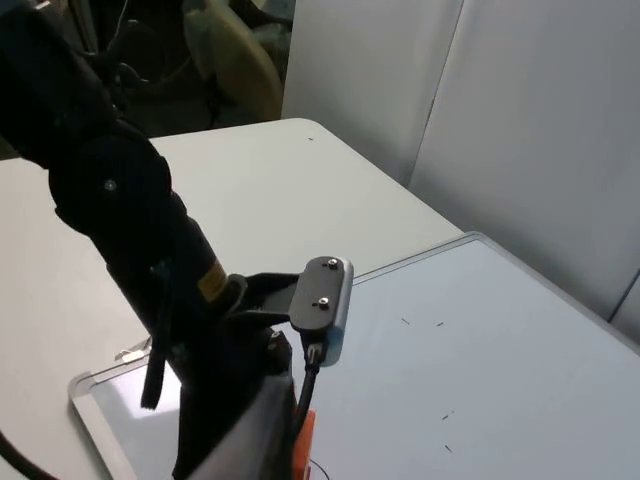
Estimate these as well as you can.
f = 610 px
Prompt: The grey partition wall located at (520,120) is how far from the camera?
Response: 84.5 cm.

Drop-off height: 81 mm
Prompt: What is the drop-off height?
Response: 81 mm

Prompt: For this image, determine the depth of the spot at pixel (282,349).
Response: 38.8 cm.

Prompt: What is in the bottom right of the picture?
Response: It is a whiteboard with a few small dark marks on it.

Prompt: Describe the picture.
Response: A black robot arm with a small camera-like device mounted on it reaches over a framed whiteboard lying on a pale table, with light grey panels behind.

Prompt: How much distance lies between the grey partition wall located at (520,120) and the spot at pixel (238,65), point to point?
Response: 140.4 cm.

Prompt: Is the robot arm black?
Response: Yes, the robot arm is mostly black.

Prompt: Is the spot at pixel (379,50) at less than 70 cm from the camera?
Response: No.

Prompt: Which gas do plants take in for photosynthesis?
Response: Plants take in carbon dioxide for photosynthesis.

